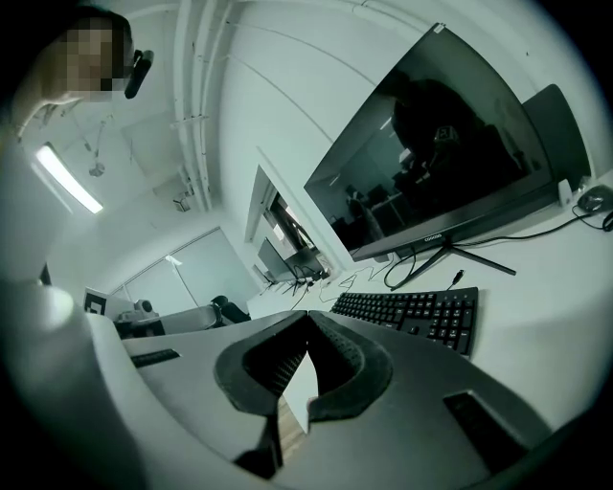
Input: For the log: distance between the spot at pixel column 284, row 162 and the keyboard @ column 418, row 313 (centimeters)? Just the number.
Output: 101.3
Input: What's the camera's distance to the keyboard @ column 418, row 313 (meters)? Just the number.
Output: 0.237
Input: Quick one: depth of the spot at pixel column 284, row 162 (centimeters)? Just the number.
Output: 88.5
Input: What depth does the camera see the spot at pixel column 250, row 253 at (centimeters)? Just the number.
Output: 300.1
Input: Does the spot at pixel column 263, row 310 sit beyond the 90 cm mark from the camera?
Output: Yes
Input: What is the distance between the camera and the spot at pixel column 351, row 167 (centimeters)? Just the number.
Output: 36.9
